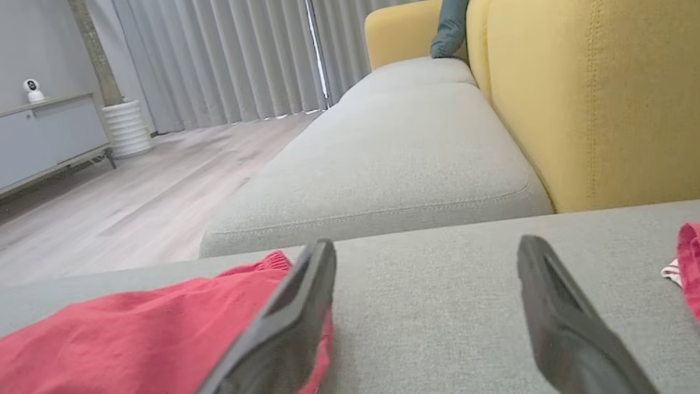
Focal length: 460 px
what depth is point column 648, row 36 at Around 469 mm.
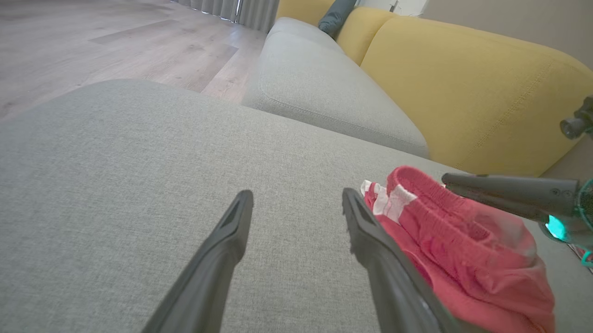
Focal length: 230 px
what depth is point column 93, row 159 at Around 198 mm.
